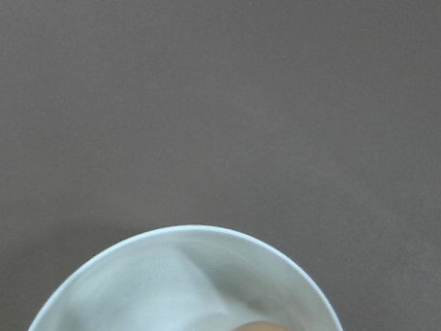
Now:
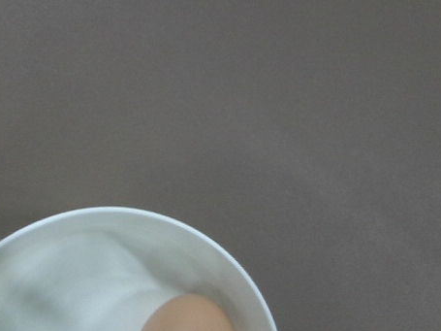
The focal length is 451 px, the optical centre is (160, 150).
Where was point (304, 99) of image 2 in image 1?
[360, 120]
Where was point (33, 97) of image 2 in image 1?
[107, 115]
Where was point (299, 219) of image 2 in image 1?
[354, 236]
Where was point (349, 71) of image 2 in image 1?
[403, 93]
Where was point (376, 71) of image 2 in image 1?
[428, 93]
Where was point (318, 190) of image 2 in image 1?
[372, 208]
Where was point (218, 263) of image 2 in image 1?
[290, 279]
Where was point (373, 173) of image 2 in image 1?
[425, 192]
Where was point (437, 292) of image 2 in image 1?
out of view
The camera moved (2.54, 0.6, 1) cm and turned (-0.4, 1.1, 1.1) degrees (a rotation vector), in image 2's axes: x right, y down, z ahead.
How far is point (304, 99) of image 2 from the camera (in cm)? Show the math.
In image 1: (360, 120)
Lens distortion: small
Corrected for the turn = (360, 120) rotated by (0.4, -1.1, -1.1) degrees = (349, 113)
Shift in x = 349 - 304 = 45 px
Pixels from centre = 349 - 160 = 189 px
Depth = (focal length * move right - pixels from centre * move ahead) / shift = (451 * 2.54 - 189 * 1) / 45 = (1145.54 - 189) / 45 = 956.54 / 45 = 21.3 cm
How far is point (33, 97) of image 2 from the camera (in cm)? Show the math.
In image 1: (107, 115)
Lens distortion: small
Corrected for the turn = (107, 115) rotated by (0.4, -1.1, -1.1) degrees = (97, 113)
Shift in x = 97 - 33 = 64 px
Pixels from centre = 97 - 160 = -63 px
Depth = (focal length * move right - pixels from centre * move ahead) / shift = (451 * 2.54 - (-63) * 1) / 64 = (1145.54 - (-63)) / 64 = 1208.54 / 64 = 18.9 cm
